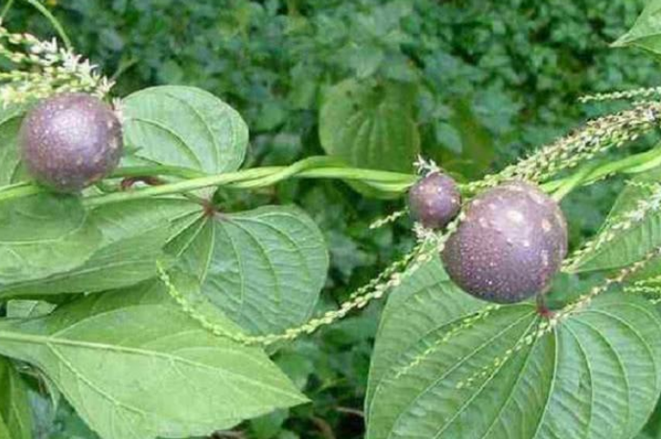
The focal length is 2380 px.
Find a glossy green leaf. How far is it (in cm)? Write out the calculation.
Pixel: (259, 264)
Edges: (173, 243), (322, 285)
Span in the image = √((322 - 173)² + (285 - 243)²) = 155 px
Physical span ≈ 6.4 cm
Distance = focal length · physical span / span in the image = 2380 · 6.4 / 155 = 98.3 cm
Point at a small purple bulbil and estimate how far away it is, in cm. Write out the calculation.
Pixel: (71, 141)
Edges: (22, 157), (121, 126)
Span in the image = √((121 - 22)² + (157 - 126)²) = 104 px
Physical span ≈ 3.6 cm
Distance = focal length · physical span / span in the image = 2380 · 3.6 / 104 = 82.4 cm
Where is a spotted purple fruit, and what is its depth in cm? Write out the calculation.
Pixel: (507, 244)
Edges: (461, 287), (554, 201)
Span in the image = √((554 - 461)² + (287 - 201)²) = 127 px
Physical span ≈ 4.2 cm
Distance = focal length · physical span / span in the image = 2380 · 4.2 / 127 = 78.7 cm
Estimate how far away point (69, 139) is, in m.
0.81
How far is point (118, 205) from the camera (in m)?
0.90
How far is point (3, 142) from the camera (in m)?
0.89
